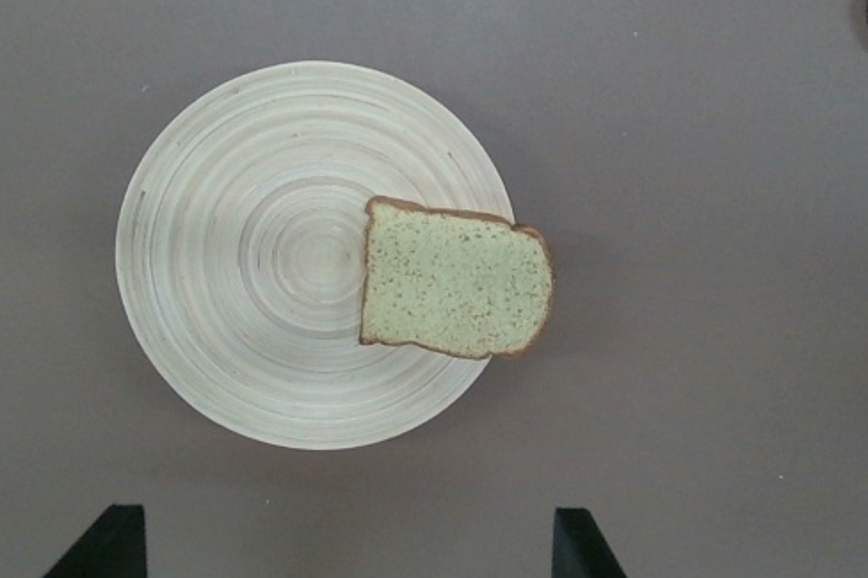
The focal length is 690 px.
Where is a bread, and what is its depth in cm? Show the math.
Pixel: (456, 280)
Edge pixels: (365, 269), (552, 294)
Apparent size = sqrt((552 - 365)^2 + (294 - 269)^2) = 189 px
True size ≈ 14.0 cm
Depth = focal length * true size / apparent size = 690 * 14.0 / 189 = 51.1 cm
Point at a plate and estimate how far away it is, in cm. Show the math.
Pixel: (239, 242)
Edge pixels: (276, 443), (342, 64)
Apparent size = sqrt((342 - 276)^2 + (443 - 64)^2) = 385 px
True size ≈ 29.8 cm
Depth = focal length * true size / apparent size = 690 * 29.8 / 385 = 53.4 cm
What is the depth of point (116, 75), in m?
0.510
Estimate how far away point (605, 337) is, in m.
0.575
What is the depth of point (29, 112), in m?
0.514
